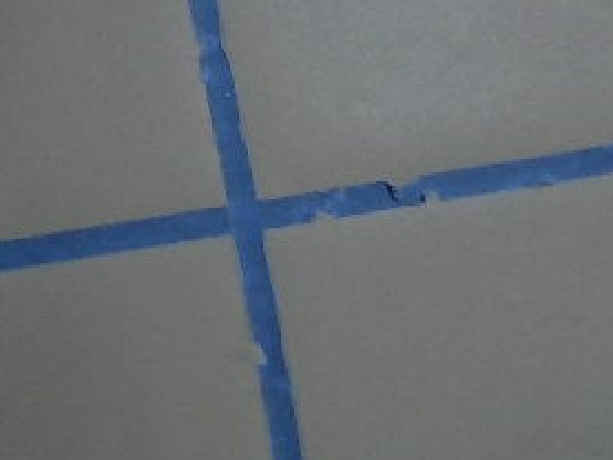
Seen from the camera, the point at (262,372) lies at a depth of 31.4 cm.
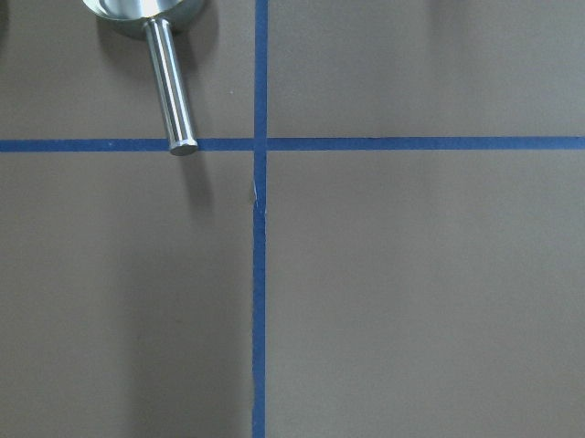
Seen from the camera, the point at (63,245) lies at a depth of 32.8 cm.
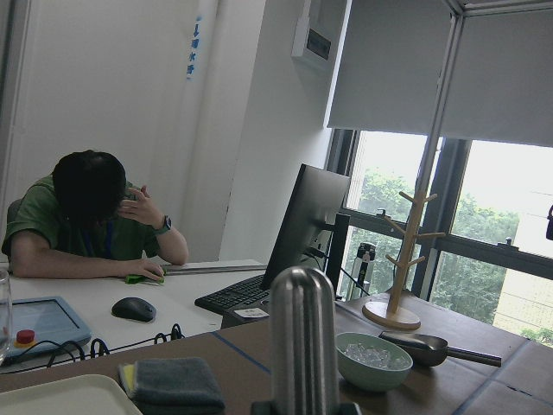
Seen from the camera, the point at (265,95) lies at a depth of 240.5 cm.
